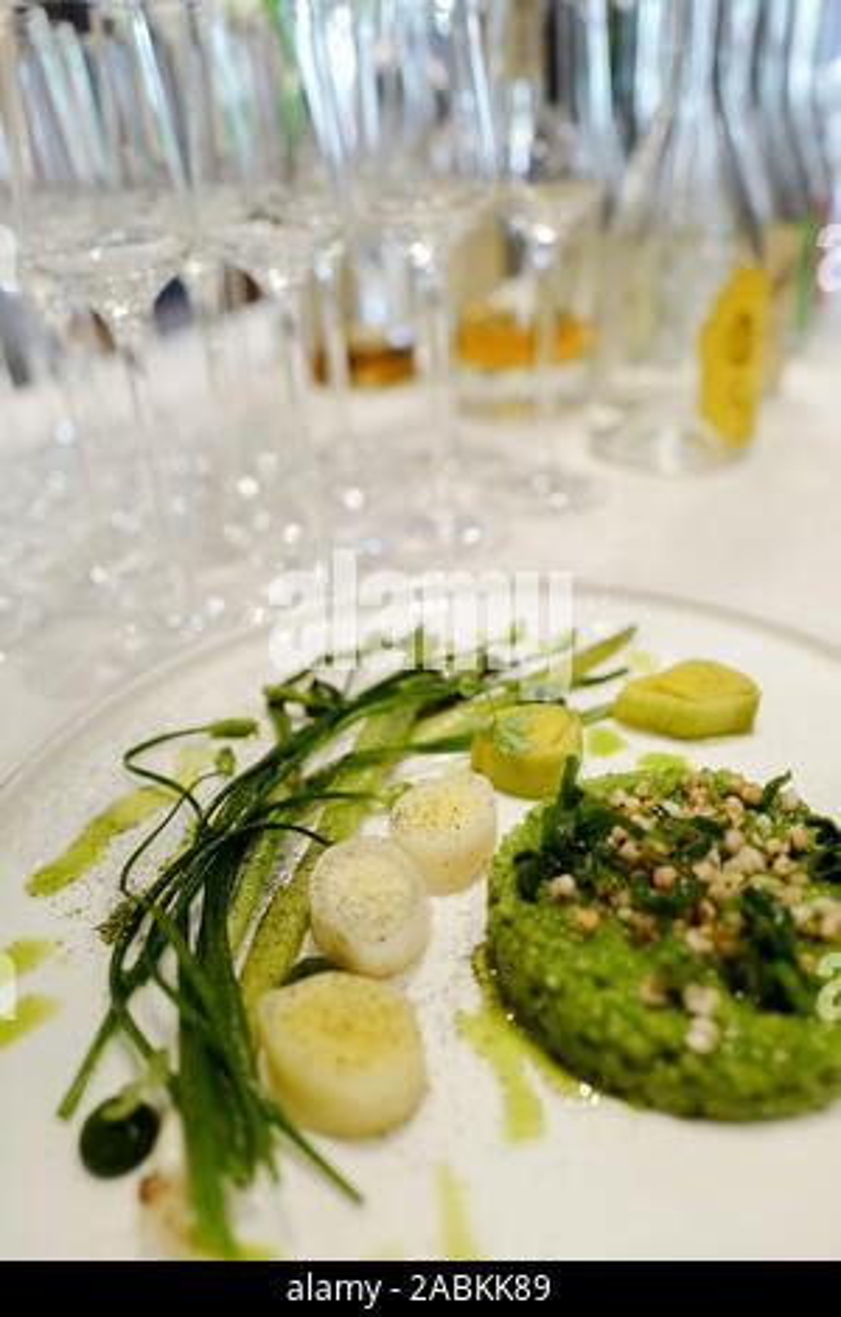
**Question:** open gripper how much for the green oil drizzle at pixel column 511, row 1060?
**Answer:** 12 millimetres.

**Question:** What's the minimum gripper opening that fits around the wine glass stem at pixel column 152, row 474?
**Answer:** 6 millimetres.

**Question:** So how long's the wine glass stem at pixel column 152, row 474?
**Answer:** 102 millimetres.

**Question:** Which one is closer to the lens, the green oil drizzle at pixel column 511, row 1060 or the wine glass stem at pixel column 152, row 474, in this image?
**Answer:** The green oil drizzle.

